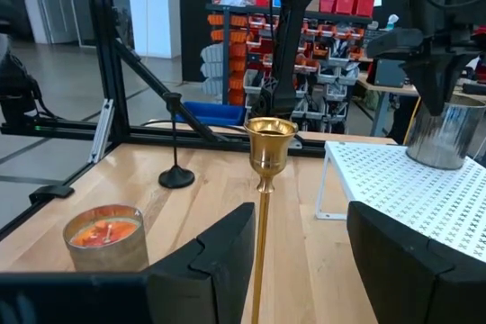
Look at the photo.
Does the TCP fall short of the gold stemmed holder located at x=270, y=130 after 5 cm along its heading?
Answer: Yes
For alignment with the gold stemmed holder located at x=270, y=130, what lateral step should the arm take? Tell me briefly.
Answer: 1.3 cm left, approximately.
Looking at this wrist-camera photo, should the end effector go up or down to be pointed right at the gold stemmed holder located at x=270, y=130? Tell me briefly.
Answer: Up, as the camera sees it.
